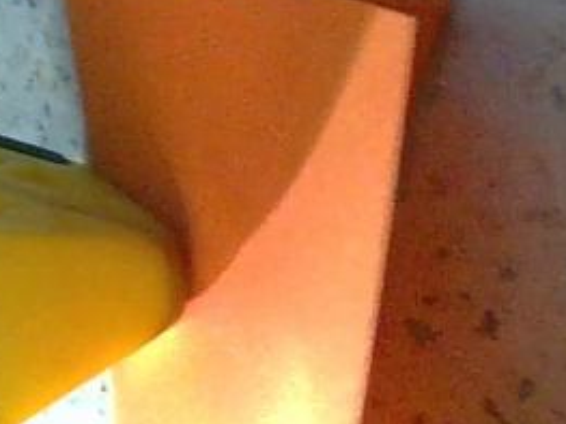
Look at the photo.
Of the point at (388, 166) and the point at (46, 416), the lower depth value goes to the point at (388, 166).
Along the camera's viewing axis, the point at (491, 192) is 9 cm out.
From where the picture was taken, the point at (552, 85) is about 8 cm away.
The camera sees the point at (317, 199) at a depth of 10 cm.
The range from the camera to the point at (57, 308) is 11 cm.
